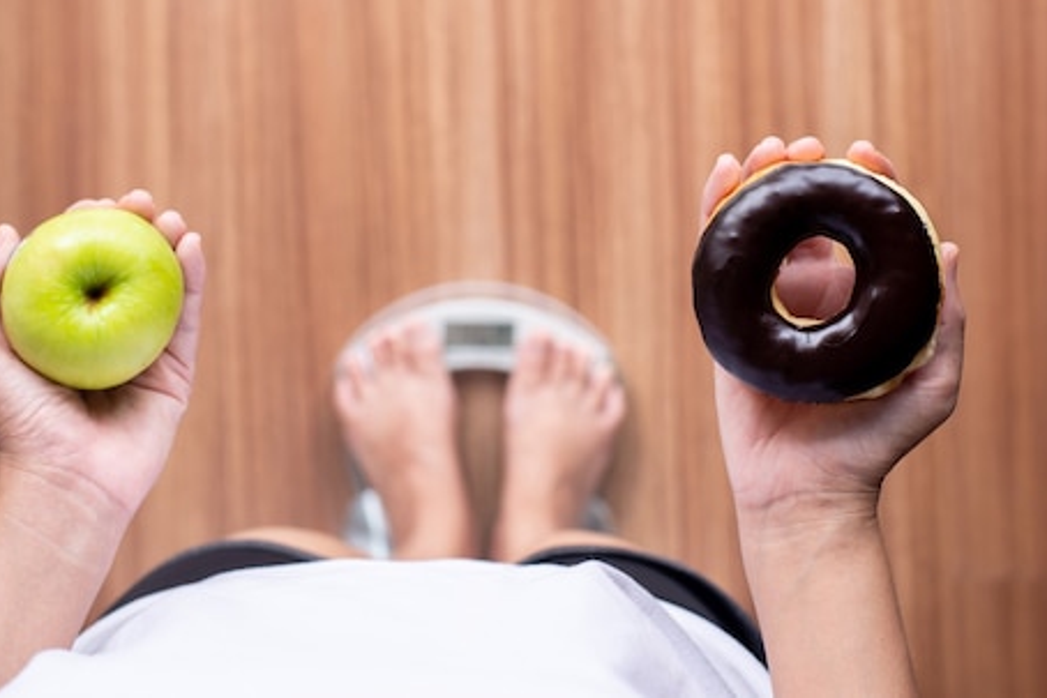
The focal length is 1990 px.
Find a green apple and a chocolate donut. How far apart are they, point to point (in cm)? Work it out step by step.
Green apple: at (91, 298), depth ≈ 77.7 cm
Chocolate donut: at (872, 302), depth ≈ 71.8 cm
Gap in the image plane ≈ 29.4 cm
Depth gap = 77.7 − 71.8 = 5.9 cm
Total distance = √(gap in the image plane² + depth gap²) = √(29.4² + 5.9²) = 30.0 cm
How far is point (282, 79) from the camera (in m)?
0.987
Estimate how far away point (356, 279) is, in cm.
99.7
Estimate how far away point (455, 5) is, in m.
0.984
